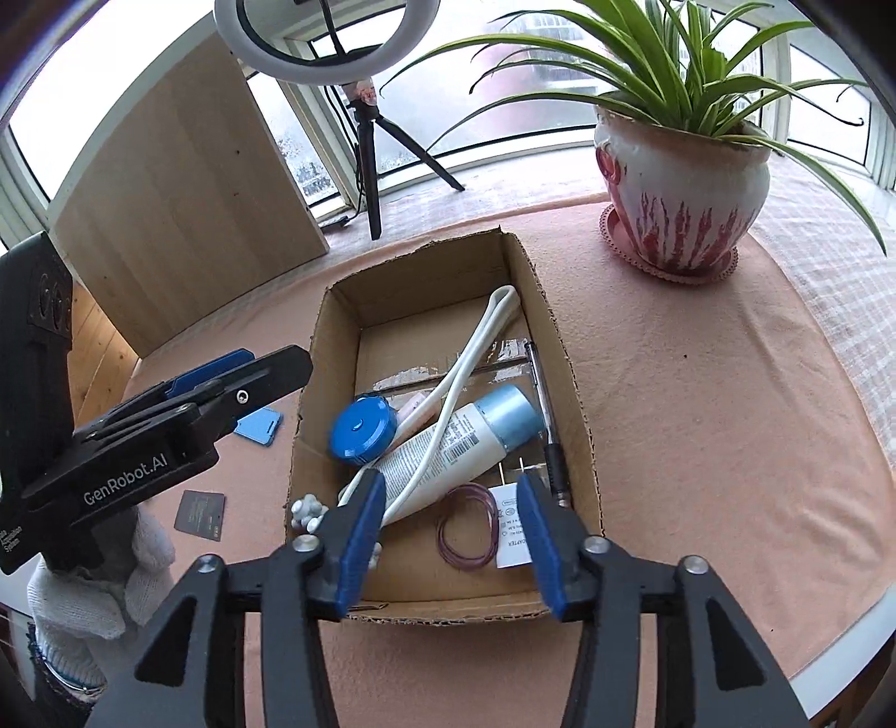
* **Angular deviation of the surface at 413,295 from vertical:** 12 deg
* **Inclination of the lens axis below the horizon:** 51 deg
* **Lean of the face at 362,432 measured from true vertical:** 88 deg
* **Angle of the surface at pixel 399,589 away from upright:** 87 deg
